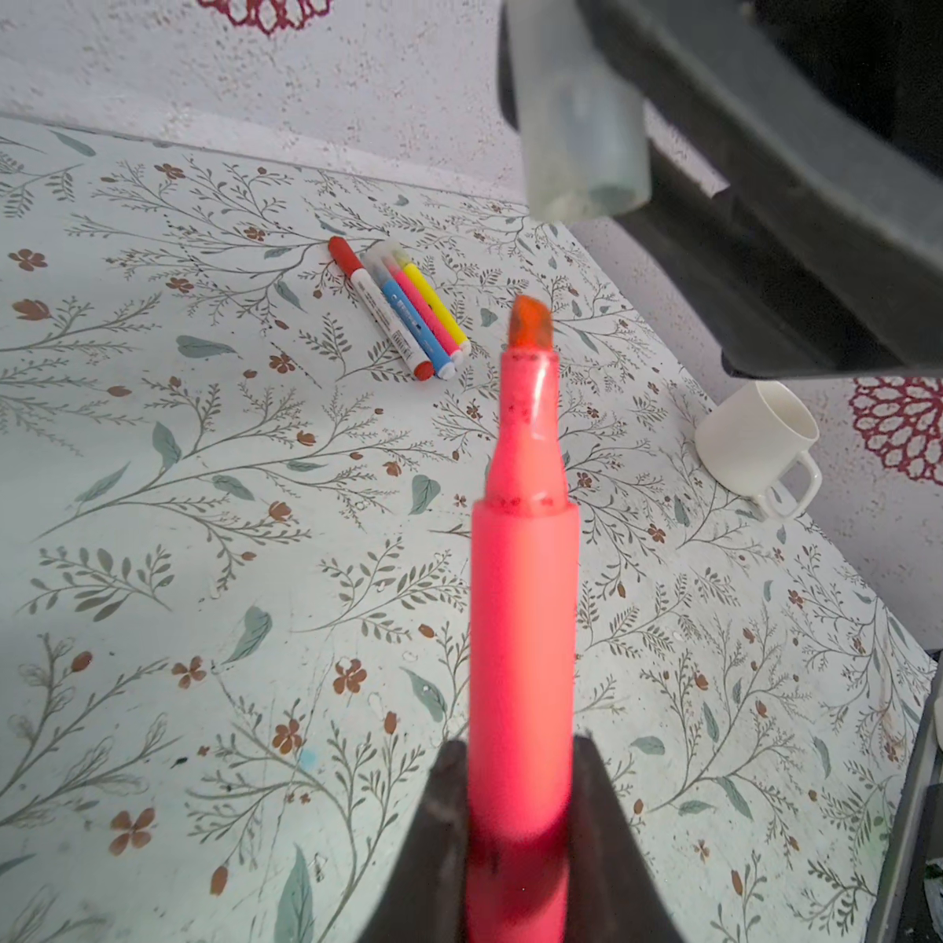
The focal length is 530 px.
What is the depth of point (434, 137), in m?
0.62
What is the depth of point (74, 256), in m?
0.32
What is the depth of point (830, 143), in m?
0.06
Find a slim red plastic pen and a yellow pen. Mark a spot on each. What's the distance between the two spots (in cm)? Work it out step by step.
Slim red plastic pen: pixel (527, 522), depth ≈ 6.8 cm
Yellow pen: pixel (396, 250), depth ≈ 48.3 cm
Offset in the image plane ≈ 22.3 cm
Depth offset = 48.3 - 6.8 = 41.5 cm
Distance = sqrt(offset in the image plane^2 + depth offset^2) = sqrt(22.3^2 + 41.5^2) = 47.1 cm
